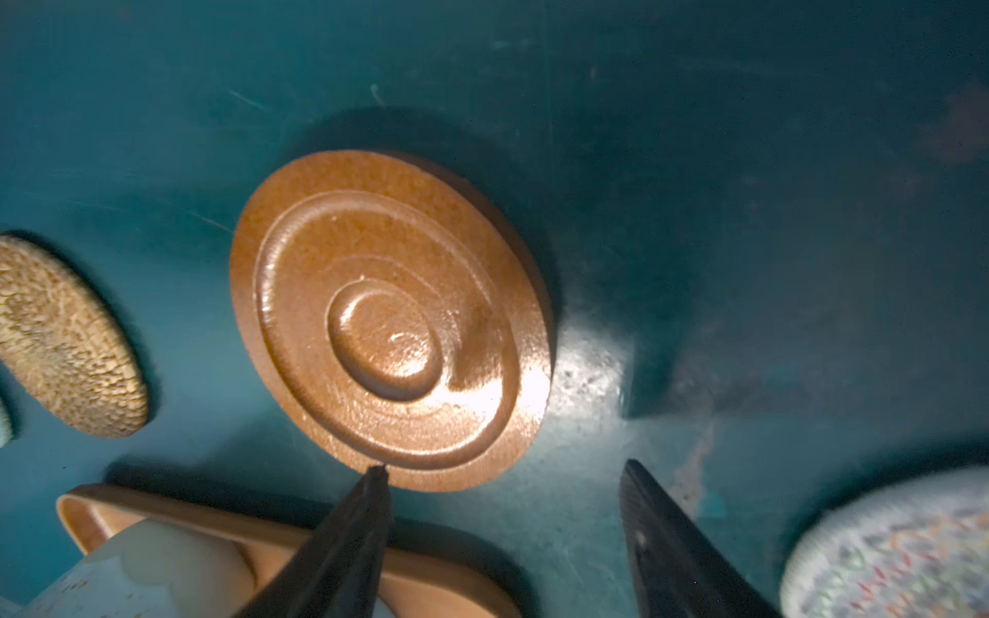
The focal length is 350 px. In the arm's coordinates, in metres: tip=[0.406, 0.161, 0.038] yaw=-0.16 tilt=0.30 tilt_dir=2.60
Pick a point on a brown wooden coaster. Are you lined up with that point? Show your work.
Brown wooden coaster: at (389, 303)
Where the gripper would land: (508, 438)
Gap right in the image: about -0.039 m
Gap up in the image: about 0.038 m
Image right, in the arm's axes = (cos(yaw), sin(yaw)) = (cos(-0.16), sin(-0.16)) = (0.987, -0.159)
Image up, in the arm's axes = (-sin(yaw), cos(yaw)) = (0.159, 0.987)
Move = gap right * image right + gap up * image up = -0.039 * (0.987, -0.159) + 0.038 * (0.159, 0.987) = (-0.032, 0.044) m
New position = tip + move = (0.406, 0.161) + (-0.032, 0.044) = (0.374, 0.205) m
Distance to move = sqrt((-0.032)^2 + 0.044^2) = 0.054 m
Lined up (within 0.02 m)? 0.054 >= 0.02, so no
